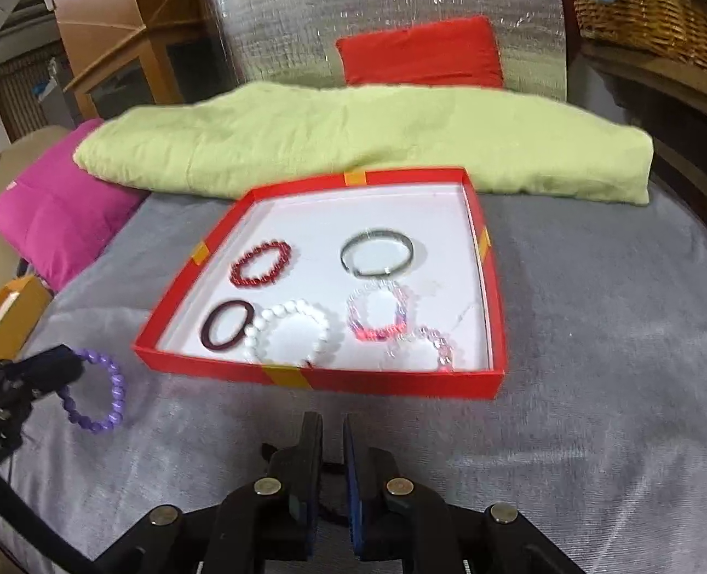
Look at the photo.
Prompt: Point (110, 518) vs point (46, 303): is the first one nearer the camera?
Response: Yes.

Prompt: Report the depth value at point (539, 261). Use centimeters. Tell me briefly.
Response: About 26.6 centimeters from the camera.

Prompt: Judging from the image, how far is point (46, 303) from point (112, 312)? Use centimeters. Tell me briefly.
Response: approx 24.3 centimeters

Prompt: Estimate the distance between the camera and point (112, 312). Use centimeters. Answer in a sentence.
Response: The depth is 31.4 centimeters.

